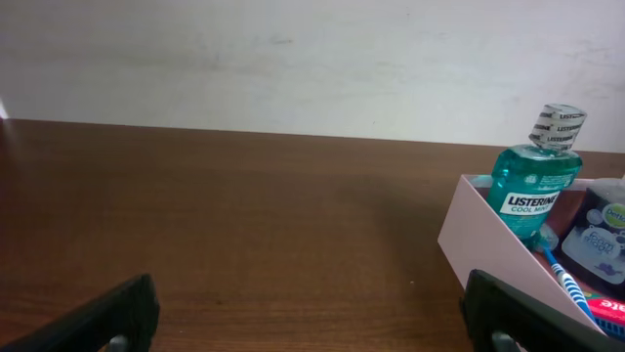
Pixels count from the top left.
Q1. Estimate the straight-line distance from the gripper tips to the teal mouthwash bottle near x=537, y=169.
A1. My estimate: 27.5 centimetres.

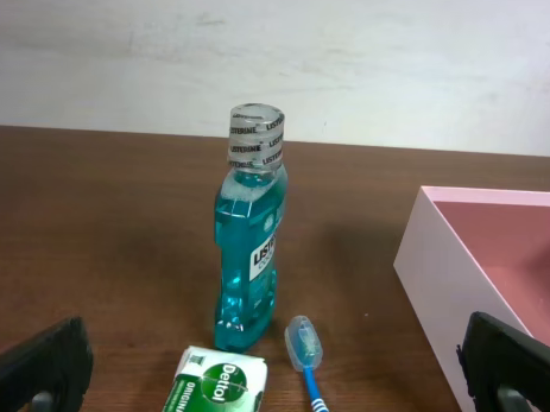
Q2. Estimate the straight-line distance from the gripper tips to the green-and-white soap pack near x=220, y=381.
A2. My estimate: 15.7 centimetres.

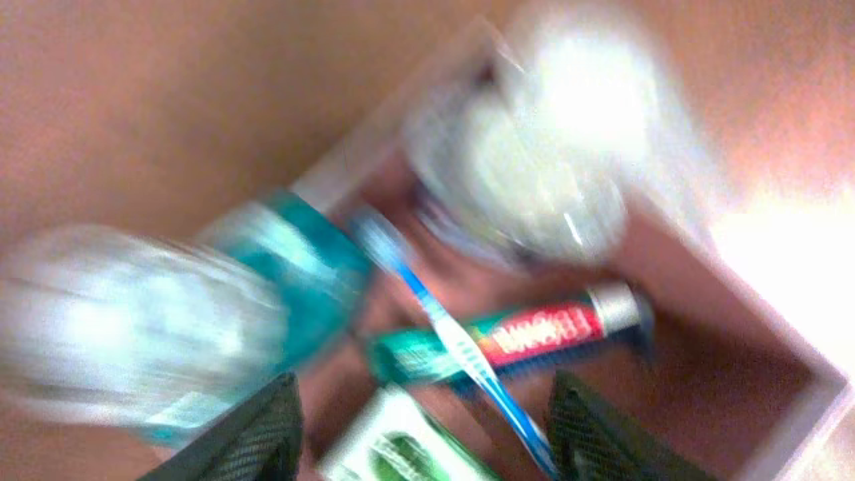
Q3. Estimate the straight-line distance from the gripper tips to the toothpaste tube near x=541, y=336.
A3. My estimate: 15.2 centimetres.

